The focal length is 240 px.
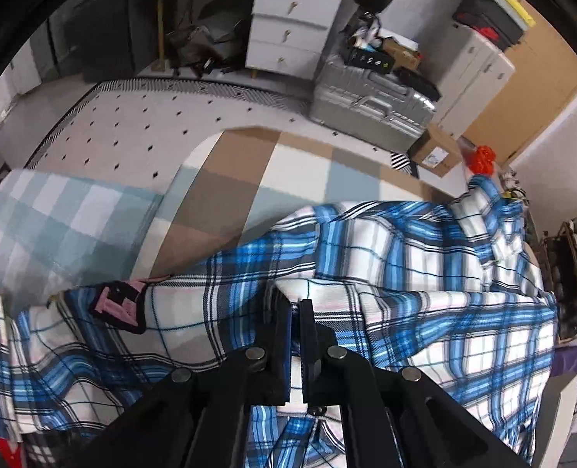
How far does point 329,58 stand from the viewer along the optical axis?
0.706 m

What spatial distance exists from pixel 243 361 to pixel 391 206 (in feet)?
0.689

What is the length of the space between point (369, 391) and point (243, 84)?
1206 mm

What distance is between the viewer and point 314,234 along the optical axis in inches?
7.41

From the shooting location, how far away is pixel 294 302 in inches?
5.08

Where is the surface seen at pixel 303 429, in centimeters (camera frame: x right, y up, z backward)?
(1.0, -14.2, -13.1)

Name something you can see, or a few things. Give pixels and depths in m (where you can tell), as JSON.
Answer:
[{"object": "bed", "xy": [294, 165], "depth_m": 0.251}, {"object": "plaid shirt", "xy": [430, 293]}]

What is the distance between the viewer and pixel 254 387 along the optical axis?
0.069 metres

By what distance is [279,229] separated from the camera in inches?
7.07

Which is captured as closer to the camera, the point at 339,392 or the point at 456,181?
the point at 339,392

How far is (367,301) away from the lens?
0.147 metres

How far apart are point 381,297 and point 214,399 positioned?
0.132 m

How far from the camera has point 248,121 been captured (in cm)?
88.8

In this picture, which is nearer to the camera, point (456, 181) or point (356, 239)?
point (356, 239)

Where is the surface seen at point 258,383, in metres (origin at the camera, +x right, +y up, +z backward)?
(-0.011, -0.052, -0.071)

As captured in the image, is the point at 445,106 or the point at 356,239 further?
the point at 445,106

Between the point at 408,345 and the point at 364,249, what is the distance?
8.7 centimetres

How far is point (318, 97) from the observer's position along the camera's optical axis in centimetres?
85.7
